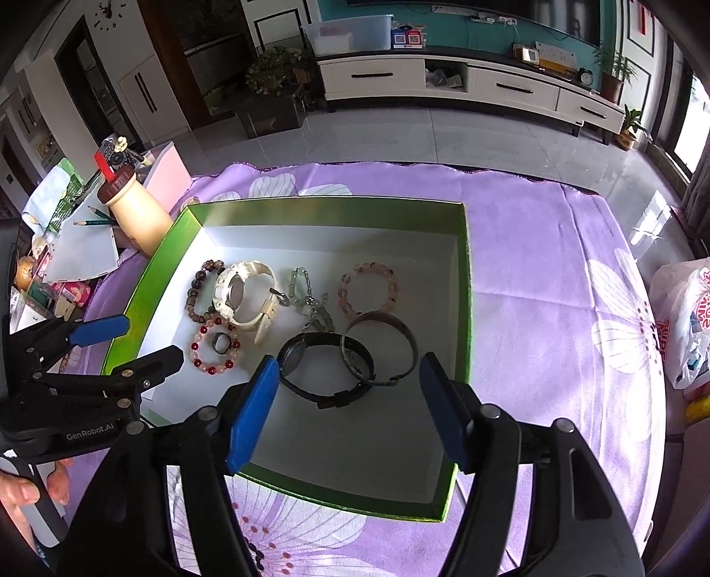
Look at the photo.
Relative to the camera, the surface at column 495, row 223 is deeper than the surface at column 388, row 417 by 8.4 cm.
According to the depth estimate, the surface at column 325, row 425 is 18.5 cm from the camera.
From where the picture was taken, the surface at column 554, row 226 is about 25.2 cm away.
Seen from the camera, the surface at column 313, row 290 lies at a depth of 25.1 cm.
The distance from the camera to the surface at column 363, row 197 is 20.3 cm.
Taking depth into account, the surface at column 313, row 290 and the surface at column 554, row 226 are 28.8 cm apart.
